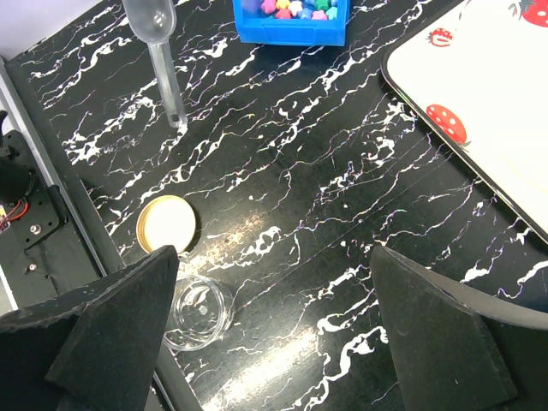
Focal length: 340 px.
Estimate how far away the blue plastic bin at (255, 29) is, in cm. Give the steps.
True size: about 15.2 cm
Opposite edges: (235, 23), (346, 23)
Size in the image = 346 - 235 = 111 px
Distance = focal length * true size / size in the image = 340 * 15.2 / 111 = 46.6 cm
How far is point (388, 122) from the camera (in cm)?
45.5
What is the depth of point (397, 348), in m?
0.118
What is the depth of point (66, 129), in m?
0.537
